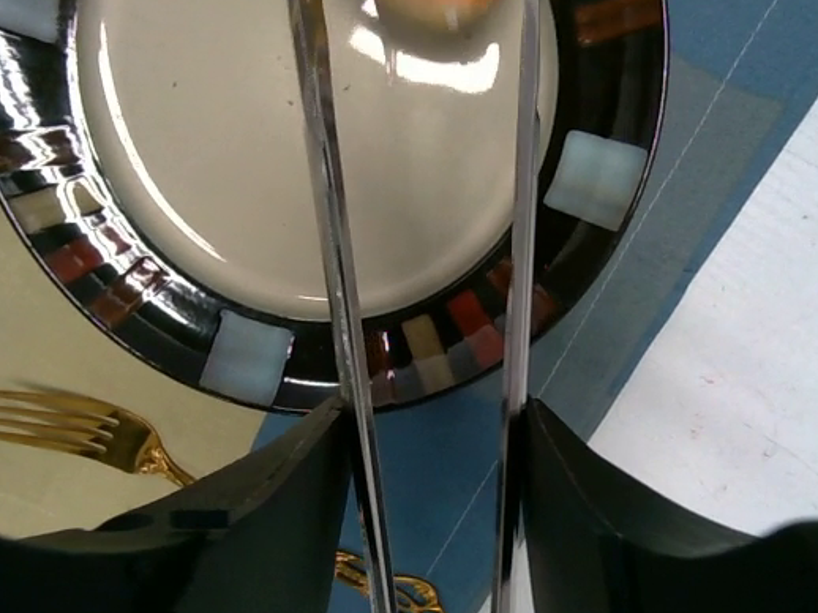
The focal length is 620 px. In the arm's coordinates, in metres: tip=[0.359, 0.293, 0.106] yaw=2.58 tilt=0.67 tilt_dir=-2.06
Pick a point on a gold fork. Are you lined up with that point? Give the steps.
Gold fork: at (59, 421)
Where the gripper would land if it went straight down: (454, 348)
Error right in the picture: about -0.163 m
Error up in the picture: about -0.038 m
Picture right, in the arm's axes = (cos(yaw), sin(yaw)) = (cos(2.58), sin(2.58)) = (-0.846, 0.533)
Picture up, in the arm's axes = (-sin(yaw), cos(yaw)) = (-0.533, -0.846)
Move = error right * picture right + error up * picture up = -0.163 * (-0.846, 0.533) + (-0.038) * (-0.533, -0.846) = (0.158, -0.055) m
Target = tip + move = (0.359, 0.293) + (0.158, -0.055) = (0.517, 0.238) m
Distance to move = sqrt(0.158^2 + (-0.055)^2) = 0.167 m
Lined up (within 0.02 m)? 0.167 >= 0.02, so no
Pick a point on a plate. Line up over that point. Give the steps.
Plate: at (130, 81)
Where the gripper would land if it went straight down: (454, 348)
Error right in the picture: about -0.110 m
Error up in the picture: about 0.089 m
Picture right, in the arm's axes = (cos(yaw), sin(yaw)) = (cos(2.58), sin(2.58)) = (-0.846, 0.533)
Picture up, in the arm's axes = (-sin(yaw), cos(yaw)) = (-0.533, -0.846)
Move = error right * picture right + error up * picture up = -0.110 * (-0.846, 0.533) + 0.089 * (-0.533, -0.846) = (0.046, -0.134) m
Target = tip + move = (0.359, 0.293) + (0.046, -0.134) = (0.405, 0.159) m
Distance to move = sqrt(0.046^2 + (-0.134)^2) = 0.142 m
Lined up before moving (within 0.02 m)? 0.142 >= 0.02, so no
